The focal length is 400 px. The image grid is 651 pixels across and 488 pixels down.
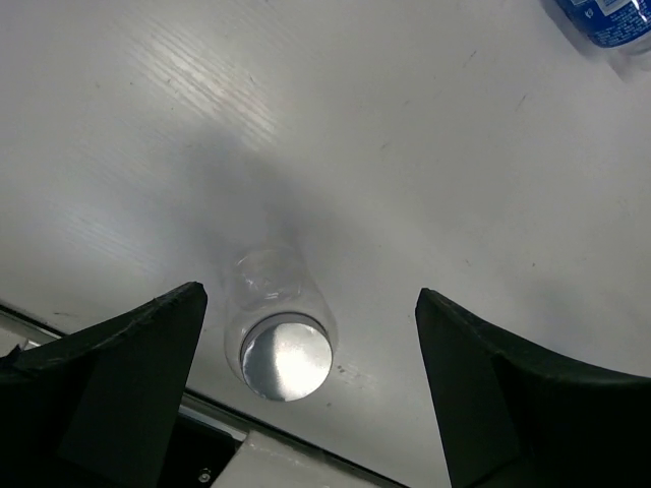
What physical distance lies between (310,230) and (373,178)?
69mm

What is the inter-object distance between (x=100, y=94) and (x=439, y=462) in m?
0.486

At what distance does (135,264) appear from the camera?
12.30 inches

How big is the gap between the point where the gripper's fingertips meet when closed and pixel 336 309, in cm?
21.9

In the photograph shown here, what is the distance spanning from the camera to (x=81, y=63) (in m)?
0.268

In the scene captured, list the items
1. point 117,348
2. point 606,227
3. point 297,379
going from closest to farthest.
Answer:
point 117,348, point 297,379, point 606,227

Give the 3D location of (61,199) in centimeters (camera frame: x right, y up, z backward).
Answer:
(-19.2, 3.5, -28.7)

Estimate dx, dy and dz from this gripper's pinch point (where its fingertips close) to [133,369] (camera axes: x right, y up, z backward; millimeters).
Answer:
(-41, -13, 52)

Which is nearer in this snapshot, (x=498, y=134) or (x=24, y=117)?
(x=24, y=117)

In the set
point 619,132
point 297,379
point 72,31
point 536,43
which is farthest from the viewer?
point 619,132

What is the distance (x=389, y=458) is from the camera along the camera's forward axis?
0.431 m

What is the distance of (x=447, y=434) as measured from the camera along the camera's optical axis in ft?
0.367

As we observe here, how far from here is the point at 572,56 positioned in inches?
13.77

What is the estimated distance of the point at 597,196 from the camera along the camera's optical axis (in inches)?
15.64

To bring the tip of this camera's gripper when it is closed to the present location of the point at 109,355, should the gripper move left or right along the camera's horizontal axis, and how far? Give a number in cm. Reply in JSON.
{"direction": "left", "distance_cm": 4.1}

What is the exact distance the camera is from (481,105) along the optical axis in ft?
1.125

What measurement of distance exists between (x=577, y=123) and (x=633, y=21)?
0.088m

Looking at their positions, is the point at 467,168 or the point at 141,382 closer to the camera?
the point at 141,382

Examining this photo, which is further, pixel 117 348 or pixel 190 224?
pixel 190 224

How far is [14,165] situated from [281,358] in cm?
23.2

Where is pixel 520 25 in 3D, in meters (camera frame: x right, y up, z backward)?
(0.163, 0.186, -0.332)

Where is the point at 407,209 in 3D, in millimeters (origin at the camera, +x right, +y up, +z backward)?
(72, 33, -353)

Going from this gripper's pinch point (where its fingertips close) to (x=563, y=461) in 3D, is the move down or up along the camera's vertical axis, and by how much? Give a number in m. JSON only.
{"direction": "down", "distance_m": 0.017}

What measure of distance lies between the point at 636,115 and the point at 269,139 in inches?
13.92

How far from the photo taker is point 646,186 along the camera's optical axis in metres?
0.408

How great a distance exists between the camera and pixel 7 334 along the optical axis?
0.293 metres

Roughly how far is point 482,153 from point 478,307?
15.2 centimetres
